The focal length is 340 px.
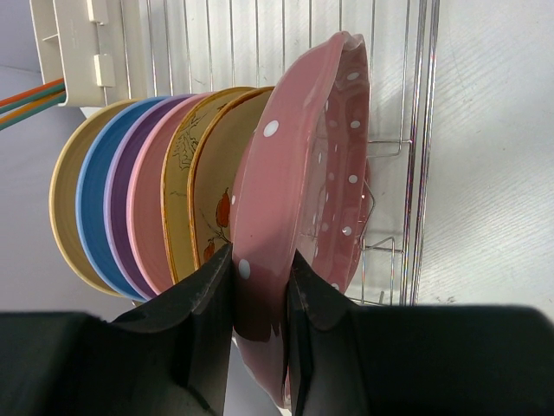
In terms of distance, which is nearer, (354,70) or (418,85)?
(354,70)

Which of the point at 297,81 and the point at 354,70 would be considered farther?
the point at 354,70

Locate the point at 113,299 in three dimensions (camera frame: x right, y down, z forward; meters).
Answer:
(-0.204, 0.110, 0.428)

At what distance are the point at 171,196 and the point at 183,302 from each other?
13.8cm

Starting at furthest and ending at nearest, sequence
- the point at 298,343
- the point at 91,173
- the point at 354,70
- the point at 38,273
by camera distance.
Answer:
the point at 38,273, the point at 91,173, the point at 354,70, the point at 298,343

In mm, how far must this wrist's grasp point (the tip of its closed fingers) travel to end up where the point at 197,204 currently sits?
85

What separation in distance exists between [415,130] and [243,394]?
1.387 ft

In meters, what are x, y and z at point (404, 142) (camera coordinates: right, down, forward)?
(0.129, -0.069, 0.330)

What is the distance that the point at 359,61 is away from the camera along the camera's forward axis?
182 mm

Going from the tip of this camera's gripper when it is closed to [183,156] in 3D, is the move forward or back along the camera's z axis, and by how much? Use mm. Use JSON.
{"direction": "forward", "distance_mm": 66}

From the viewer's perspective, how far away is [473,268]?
331 mm

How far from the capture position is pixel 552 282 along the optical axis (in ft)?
1.004

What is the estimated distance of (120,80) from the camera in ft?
1.159

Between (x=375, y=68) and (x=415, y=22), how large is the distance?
5.1 cm

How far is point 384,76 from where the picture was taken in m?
0.328

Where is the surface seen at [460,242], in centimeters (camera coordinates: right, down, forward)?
(18.4, 2.9, 33.2)

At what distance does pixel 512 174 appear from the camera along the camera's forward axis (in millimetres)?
302

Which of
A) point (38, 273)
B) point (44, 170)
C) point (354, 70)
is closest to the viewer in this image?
point (354, 70)

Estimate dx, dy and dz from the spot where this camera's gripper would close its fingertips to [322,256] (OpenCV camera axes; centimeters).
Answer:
(4.2, 1.5, 10.1)

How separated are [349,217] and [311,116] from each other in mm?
155

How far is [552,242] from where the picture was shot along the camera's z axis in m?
0.300

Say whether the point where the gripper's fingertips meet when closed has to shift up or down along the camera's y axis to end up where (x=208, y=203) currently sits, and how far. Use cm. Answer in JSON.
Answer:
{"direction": "up", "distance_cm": 2.4}

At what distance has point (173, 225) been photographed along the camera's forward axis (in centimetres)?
21.5

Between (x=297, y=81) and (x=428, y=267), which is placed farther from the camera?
(x=428, y=267)

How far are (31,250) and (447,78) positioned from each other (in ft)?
1.568

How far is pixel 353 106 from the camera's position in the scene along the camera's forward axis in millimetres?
217

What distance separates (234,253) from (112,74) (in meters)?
0.309
